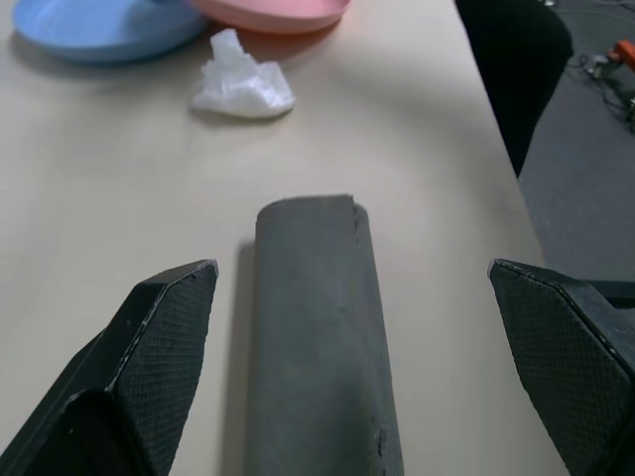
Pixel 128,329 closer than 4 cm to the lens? No
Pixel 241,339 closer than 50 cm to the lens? Yes
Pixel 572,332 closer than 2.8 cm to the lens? No
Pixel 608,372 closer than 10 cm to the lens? Yes
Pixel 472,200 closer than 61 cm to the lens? Yes
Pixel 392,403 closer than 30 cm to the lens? Yes
